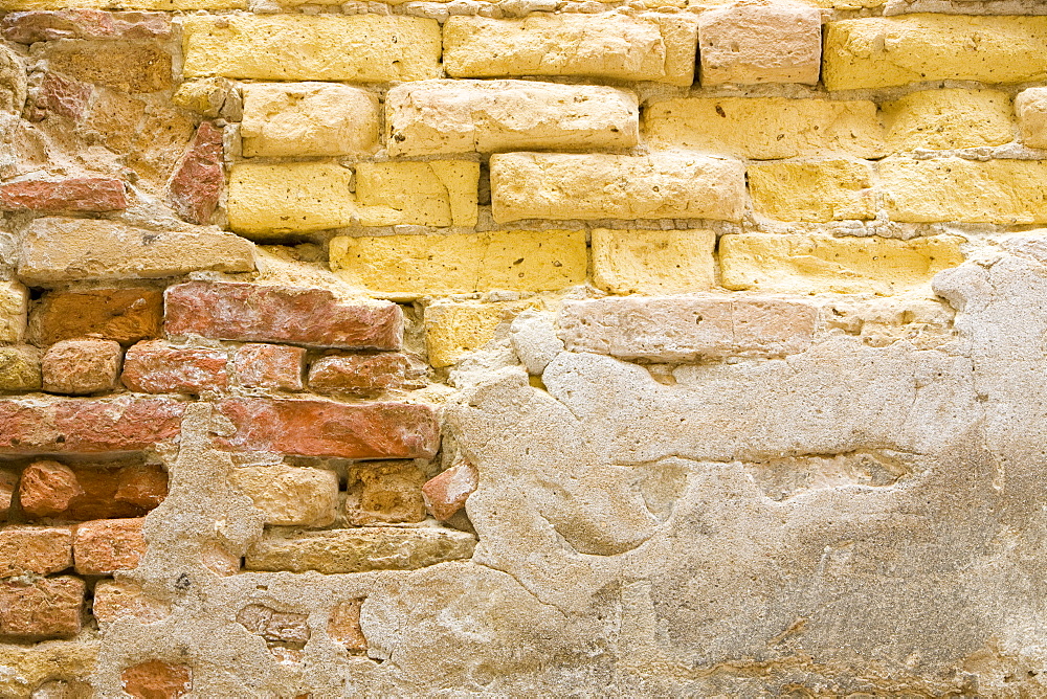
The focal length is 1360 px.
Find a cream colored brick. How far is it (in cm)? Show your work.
Position in the image: (461, 262)
Edges: (331, 266), (586, 260)
Apparent size = sqrt((586 - 331)**2 + (266 - 260)**2) = 255 px
True size ~ 25.9 cm
Distance = focal length * true size / apparent size = 1360 * 25.9 / 255 = 138.1 cm
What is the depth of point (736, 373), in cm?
132.8
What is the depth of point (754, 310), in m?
1.338
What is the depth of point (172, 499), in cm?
131.5
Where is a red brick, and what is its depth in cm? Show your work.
Position in the image: (280, 315)
Edges: (166, 305), (401, 328)
Apparent size = sqrt((401 - 166)**2 + (328 - 305)**2) = 236 px
True size ~ 23.3 cm
Distance = focal length * true size / apparent size = 1360 * 23.3 / 236 = 134.3 cm
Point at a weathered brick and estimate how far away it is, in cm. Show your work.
Position in the image: (687, 327)
Edges: (559, 327), (812, 327)
Apparent size = 812 - 559 = 253 px
True size ~ 24.9 cm
Distance = focal length * true size / apparent size = 1360 * 24.9 / 253 = 133.8 cm
